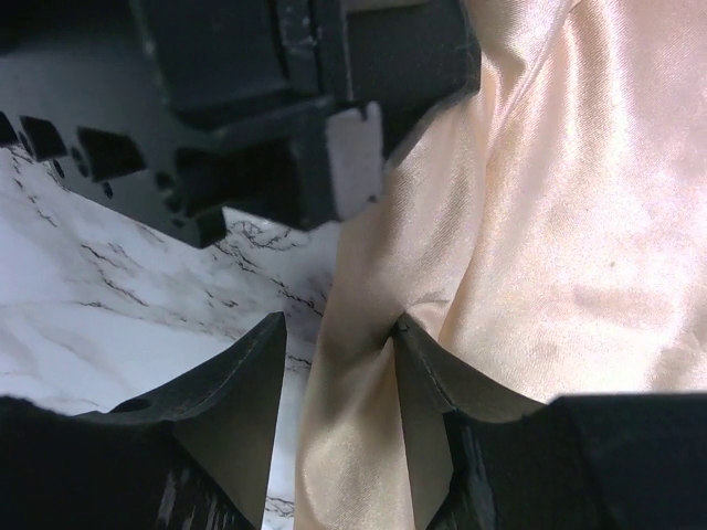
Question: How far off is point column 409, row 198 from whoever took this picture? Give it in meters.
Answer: 0.121 m

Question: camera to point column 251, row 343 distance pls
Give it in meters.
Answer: 0.114 m

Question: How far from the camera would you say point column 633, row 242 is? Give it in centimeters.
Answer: 14.7 cm

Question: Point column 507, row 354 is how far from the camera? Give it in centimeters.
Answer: 16.3 cm

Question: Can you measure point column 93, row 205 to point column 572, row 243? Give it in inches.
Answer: 6.4 in

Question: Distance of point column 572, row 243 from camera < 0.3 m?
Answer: Yes

